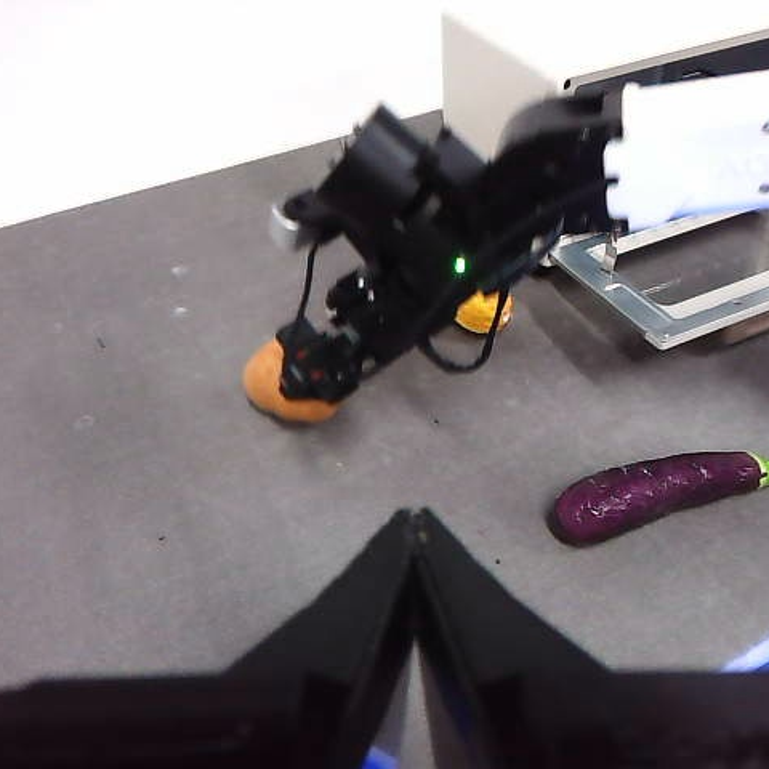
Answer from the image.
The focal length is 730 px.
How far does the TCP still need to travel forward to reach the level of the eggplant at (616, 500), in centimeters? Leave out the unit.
30.2
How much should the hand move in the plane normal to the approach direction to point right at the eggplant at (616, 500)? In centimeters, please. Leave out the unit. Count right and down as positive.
12.8, 15.9
